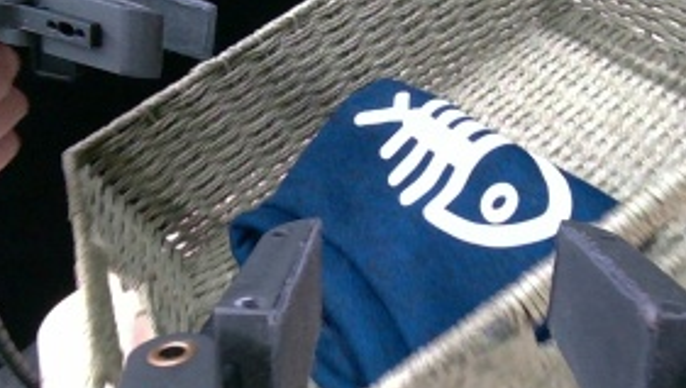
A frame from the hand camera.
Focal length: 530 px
(1) Could you check which is nearer to the camera, the surface at column 633, row 281 or the surface at column 67, row 35?
Solution: the surface at column 633, row 281
(2) The surface at column 513, row 318 is how far from the camera?
Solution: about 162 mm
(3) Is the surface at column 684, row 18 nearer than 140 mm to the camera or not? Write 1 for yes and 0 for no.
Solution: 0
(4) What distance is there between the surface at column 521, row 215 and the cloth near column 418, row 230?
Solution: about 54 mm
(5) how far apart the surface at column 633, row 281 and the surface at column 545, row 154
Solution: about 294 mm
(6) Compared with the surface at column 545, row 154, is the cloth near column 418, row 230 closer to the camera? Write 1 for yes and 0 for no.
Solution: 1
(7) The surface at column 355, row 318 is how far from the camera?
Solution: about 260 mm
(8) How distant is the surface at column 67, row 35 from the surface at column 513, row 318?
Solution: about 180 mm
